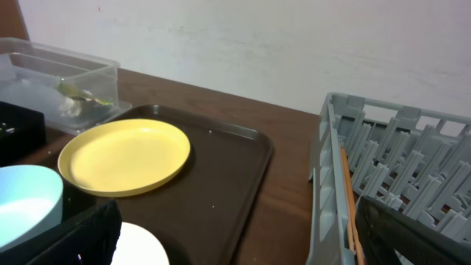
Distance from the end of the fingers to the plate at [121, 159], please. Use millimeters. 329 millimeters.
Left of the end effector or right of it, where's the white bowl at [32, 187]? Left.
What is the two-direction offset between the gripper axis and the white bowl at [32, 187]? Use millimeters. Left: 232 millimeters, down: 100 millimeters.
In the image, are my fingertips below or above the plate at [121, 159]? Below.
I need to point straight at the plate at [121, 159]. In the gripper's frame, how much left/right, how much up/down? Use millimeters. Left: 176 millimeters, down: 124 millimeters.
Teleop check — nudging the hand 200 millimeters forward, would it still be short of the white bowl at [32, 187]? No.
